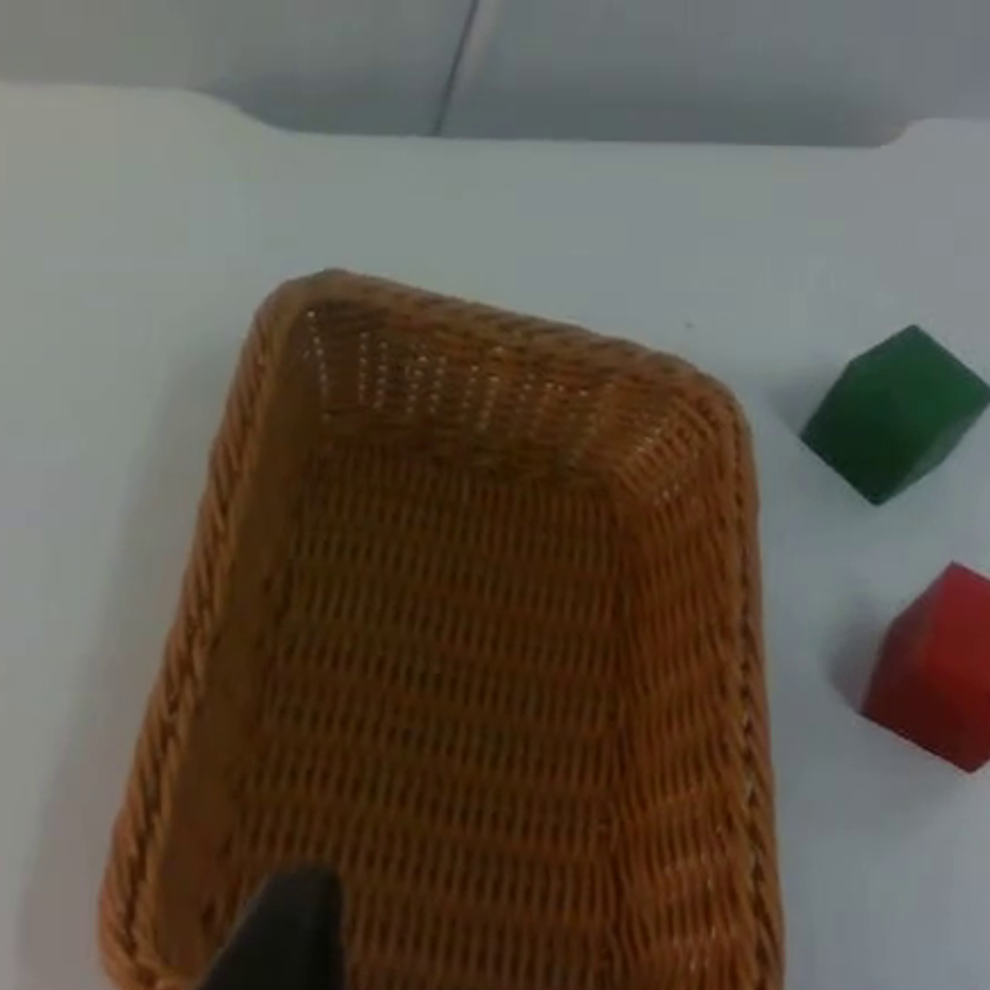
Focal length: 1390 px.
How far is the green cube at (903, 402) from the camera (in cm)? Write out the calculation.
Physical span ≈ 6.9 cm
Edges: (842, 476), (947, 351)
Span in the image = √((947 − 842)² + (476 − 351)²) = 163 px
Depth = focal length × physical span / span in the image = 1390 × 6.9 / 163 = 58.8 cm
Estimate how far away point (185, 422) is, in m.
0.562
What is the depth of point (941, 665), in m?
0.514
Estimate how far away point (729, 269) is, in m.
0.695
